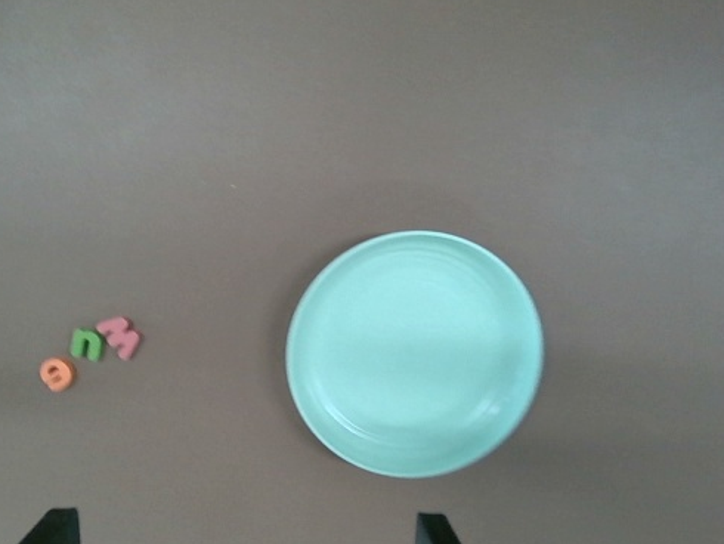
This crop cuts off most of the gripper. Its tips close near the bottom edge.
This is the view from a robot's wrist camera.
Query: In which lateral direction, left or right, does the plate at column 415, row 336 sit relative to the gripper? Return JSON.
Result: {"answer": "right"}
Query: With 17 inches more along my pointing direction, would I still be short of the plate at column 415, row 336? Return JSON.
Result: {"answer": false}
